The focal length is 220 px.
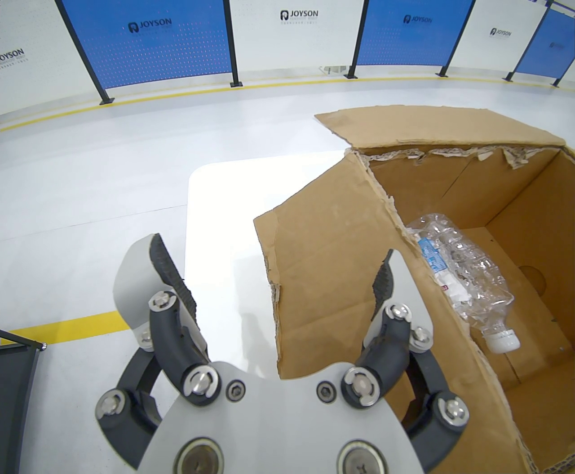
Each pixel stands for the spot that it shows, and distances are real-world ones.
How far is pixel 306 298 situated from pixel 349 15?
10.222ft

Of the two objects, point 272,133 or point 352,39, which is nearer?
point 272,133

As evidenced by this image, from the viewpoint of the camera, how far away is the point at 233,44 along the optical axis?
6.618 ft

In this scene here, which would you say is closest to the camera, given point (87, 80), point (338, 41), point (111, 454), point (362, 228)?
point (362, 228)

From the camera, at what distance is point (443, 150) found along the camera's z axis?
0.695 feet

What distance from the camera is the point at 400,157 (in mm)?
207

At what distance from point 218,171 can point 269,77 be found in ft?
8.41

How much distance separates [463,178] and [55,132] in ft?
9.18

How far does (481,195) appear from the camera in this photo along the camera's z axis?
0.930 ft

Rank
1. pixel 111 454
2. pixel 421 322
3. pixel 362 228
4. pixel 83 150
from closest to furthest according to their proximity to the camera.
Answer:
pixel 421 322, pixel 362 228, pixel 111 454, pixel 83 150

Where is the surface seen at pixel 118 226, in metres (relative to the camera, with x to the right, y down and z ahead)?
(-0.895, -0.086, 1.167)

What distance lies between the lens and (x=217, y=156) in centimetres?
153.3

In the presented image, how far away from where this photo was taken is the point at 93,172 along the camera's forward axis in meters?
1.43

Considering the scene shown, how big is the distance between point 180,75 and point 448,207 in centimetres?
275.1

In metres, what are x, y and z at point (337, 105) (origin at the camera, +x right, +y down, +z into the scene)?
(0.568, -1.328, 2.049)

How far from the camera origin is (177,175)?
1410 mm

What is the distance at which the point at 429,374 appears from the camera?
0.07 metres

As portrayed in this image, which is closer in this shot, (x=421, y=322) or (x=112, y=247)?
(x=421, y=322)

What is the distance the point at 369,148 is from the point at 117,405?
237 millimetres

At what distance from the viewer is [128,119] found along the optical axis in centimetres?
183.7

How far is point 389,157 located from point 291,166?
0.25m

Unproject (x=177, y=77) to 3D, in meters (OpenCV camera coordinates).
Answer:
(-1.043, -1.685, 2.106)

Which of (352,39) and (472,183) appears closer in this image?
(472,183)
